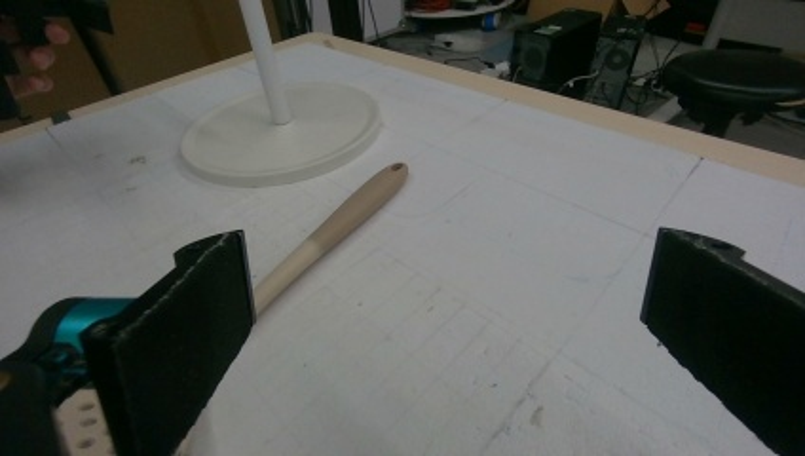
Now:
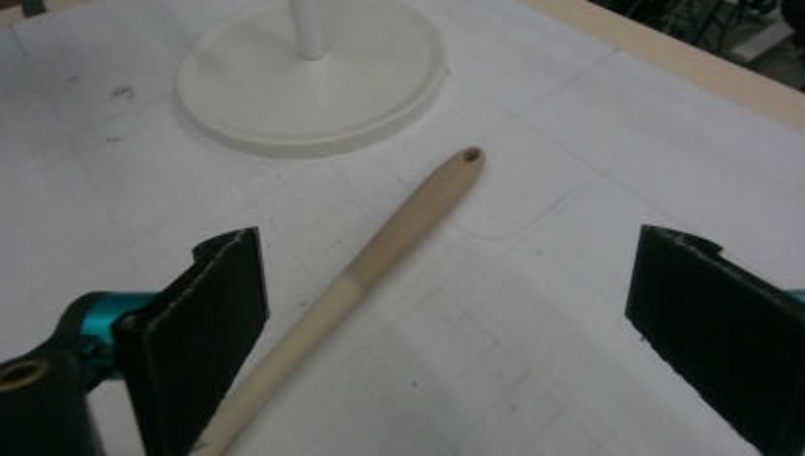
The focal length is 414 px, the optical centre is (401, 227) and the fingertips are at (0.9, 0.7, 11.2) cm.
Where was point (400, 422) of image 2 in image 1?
[350, 325]
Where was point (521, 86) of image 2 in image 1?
[436, 128]
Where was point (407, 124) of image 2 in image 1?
[352, 157]
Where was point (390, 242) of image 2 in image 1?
[340, 221]
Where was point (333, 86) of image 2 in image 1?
[297, 138]
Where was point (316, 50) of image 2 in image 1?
[284, 118]
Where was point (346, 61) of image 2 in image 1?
[307, 123]
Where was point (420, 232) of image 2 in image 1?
[362, 215]
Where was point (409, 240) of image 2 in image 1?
[353, 219]
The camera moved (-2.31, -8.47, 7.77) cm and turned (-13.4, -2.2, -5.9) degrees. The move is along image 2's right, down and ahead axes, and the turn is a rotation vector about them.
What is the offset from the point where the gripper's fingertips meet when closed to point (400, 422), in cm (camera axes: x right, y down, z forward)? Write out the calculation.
Match in image 1: (350, 325)
Lens distortion: small
Without the rotation = (350, 325) rotated by (13.4, 2.2, 5.9) degrees = (363, 222)
Disparity in y = 222 - 422 = -200 px
Pixels from centre = 222 - 227 = -5 px
Depth = (focal length × move down - pixels from centre × move ahead) / disparity = (414 × (-8.47) - (-5) × 7.77) / (-200) = (-3506.58 - (-38.85)) / (-200) = -3467.73 / (-200) = 17.3 cm
Right of the camera = (x - centre x) × depth / focal length = (400 - 401) × 17.3 / 414 = 0.0 cm
Down from the camera = (y - centre y) × depth / focal length = (422 - 227) × 17.3 / 414 = 8.1 cm
From the fingertips = (right, down, depth) - fingertips = (0.0, 8.1, 17.3) - (0.9, 0.7, 11.2) = (-0.9, 7.4, 6.1) cm
If I closed now, would that point be between the fingertips? no
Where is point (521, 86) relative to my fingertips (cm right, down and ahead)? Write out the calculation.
Match in image 1: (436, 128)
Lens distortion: small
Without the rotation = (436, 128) rotated by (13.4, 2.2, 5.9) degrees = (472, 22)
Disparity in y = 22 - 86 = -64 px
Pixels from centre = 22 - 227 = -205 px
Depth = (focal length × move down - pixels from centre × move ahead) / disparity = (414 × (-8.47) - (-205) × 7.77) / (-64) = (-3506.58 - (-1592.85)) / (-64) = -1913.73 / (-64) = 29.9 cm
Right of the camera = (x - centre x) × depth / focal length = (521 - 401) × 29.9 / 414 = 8.7 cm
Down from the camera = (y - centre y) × depth / focal length = (86 - 227) × 29.9 / 414 = -10.2 cm
From the fingertips = (right, down, depth) - fingertips = (8.7, -10.2, 29.9) - (0.9, 0.7, 11.2) = (7.8, -10.9, 18.7) cm
If I closed now, would that point be between the fingertips? no
